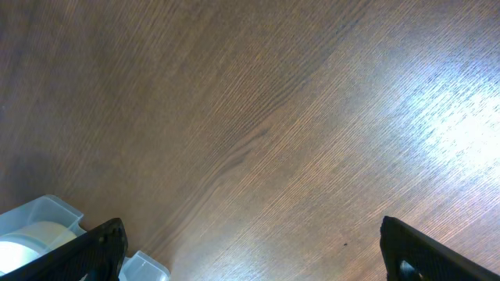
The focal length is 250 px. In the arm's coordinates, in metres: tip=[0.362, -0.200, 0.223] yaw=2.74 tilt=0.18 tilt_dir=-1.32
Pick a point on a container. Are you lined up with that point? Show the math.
Container: at (39, 215)
Spot straight below the gripper: (268, 115)
Error right in the image ≈ -0.344 m
Error up in the image ≈ -0.161 m
Image right, in the arm's axes = (cos(yaw), sin(yaw)) = (cos(2.74), sin(2.74)) = (-0.920, 0.391)
Image up, in the arm's axes = (-sin(yaw), cos(yaw)) = (-0.391, -0.920)
Move = error right × image right + error up × image up = -0.344 × (-0.920, 0.391) + (-0.161) × (-0.391, -0.920) = (0.379, 0.014) m
Target = tip + move = (0.362, -0.200) + (0.379, 0.014) = (0.741, -0.186) m
Length of the move = √(0.379² + 0.014²) = 0.379 m
Lined up (within 0.02 m)? 0.379 ≥ 0.02, so no
